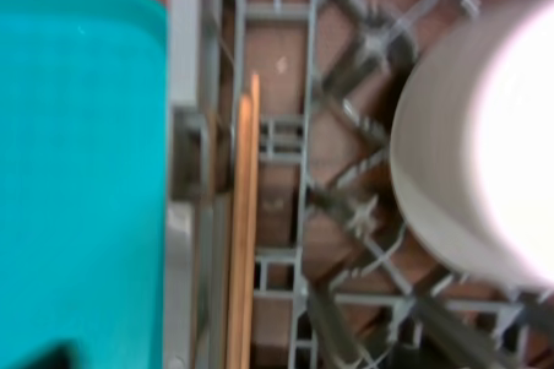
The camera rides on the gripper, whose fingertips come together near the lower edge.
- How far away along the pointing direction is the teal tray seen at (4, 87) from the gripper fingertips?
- 6.4 in more.
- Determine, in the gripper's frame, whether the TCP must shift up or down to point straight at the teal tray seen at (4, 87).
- It's up.
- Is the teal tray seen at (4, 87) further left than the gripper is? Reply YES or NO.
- YES
